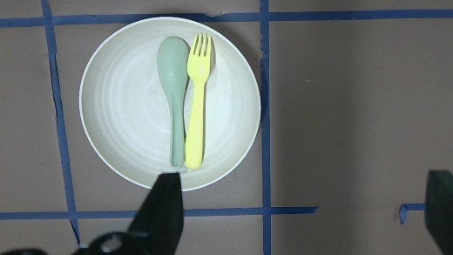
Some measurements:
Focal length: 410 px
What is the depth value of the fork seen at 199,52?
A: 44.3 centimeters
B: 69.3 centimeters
A

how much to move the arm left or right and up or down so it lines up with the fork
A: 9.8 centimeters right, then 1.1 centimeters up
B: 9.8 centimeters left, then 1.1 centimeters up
B

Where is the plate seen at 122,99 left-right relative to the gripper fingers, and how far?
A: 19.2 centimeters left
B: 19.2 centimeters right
A

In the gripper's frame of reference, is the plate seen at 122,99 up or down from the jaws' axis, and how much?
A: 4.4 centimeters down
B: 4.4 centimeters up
A

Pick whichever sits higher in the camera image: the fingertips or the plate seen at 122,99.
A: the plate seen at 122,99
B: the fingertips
A

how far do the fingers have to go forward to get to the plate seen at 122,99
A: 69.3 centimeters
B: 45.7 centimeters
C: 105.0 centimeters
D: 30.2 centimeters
D

